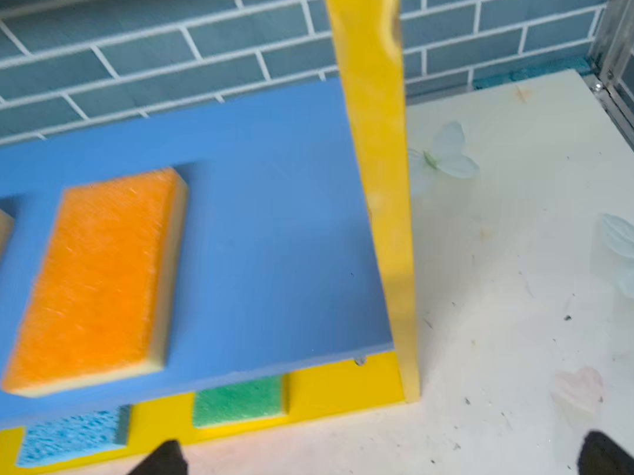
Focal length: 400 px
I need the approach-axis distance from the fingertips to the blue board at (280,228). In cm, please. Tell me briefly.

About 15.5 cm along the axis.

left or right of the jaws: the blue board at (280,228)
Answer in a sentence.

I'm going with left.

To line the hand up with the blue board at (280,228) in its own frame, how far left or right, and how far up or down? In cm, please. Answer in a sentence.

It's 5.6 cm to the left and 2.1 cm down in the gripper's frame.

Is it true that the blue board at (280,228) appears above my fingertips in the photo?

Yes.

